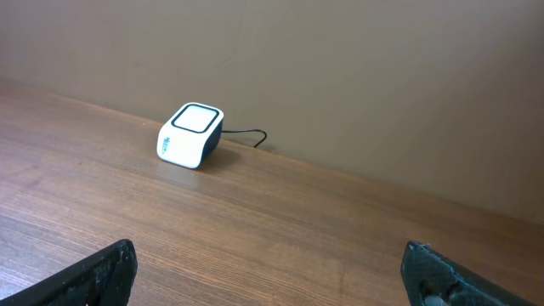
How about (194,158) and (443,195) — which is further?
(443,195)

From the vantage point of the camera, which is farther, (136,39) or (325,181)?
(136,39)

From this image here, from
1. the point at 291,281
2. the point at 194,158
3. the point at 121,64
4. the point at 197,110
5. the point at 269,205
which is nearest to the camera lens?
the point at 291,281

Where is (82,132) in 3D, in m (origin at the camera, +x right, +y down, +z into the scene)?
(-0.379, -0.040, 0.554)

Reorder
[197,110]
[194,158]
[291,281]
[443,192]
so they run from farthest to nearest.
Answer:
[443,192], [197,110], [194,158], [291,281]

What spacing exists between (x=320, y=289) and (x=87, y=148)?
0.462 metres

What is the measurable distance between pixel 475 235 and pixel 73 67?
0.962 meters

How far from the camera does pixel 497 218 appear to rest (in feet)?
1.903

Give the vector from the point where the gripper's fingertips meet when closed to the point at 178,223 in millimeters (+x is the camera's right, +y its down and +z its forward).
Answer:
(-123, 63, 279)

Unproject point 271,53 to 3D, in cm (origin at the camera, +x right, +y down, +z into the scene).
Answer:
(0.5, -20.7, 57.8)

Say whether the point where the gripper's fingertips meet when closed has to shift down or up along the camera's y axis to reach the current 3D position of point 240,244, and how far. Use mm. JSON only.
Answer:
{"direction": "down", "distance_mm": 87}

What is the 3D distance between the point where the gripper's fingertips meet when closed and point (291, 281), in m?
0.260

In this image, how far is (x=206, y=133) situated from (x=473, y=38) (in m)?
0.516

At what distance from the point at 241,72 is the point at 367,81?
26.6cm

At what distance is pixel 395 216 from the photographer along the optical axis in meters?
0.505

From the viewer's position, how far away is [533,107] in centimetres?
51.6

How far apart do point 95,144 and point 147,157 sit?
104 millimetres

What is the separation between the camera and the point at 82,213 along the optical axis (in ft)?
1.161

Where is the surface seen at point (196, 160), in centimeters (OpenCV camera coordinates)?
(-13.1, 1.5, 50.0)

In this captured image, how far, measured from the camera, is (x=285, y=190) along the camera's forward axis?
508 millimetres

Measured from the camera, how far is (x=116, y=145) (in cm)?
53.1

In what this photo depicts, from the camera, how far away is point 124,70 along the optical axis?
662mm

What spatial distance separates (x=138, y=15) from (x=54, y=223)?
1.561 ft

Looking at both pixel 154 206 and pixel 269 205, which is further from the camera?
pixel 269 205

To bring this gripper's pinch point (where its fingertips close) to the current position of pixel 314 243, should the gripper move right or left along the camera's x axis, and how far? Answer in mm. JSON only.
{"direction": "right", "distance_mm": 64}

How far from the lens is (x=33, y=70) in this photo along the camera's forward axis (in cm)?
71.2

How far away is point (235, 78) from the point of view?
0.614m
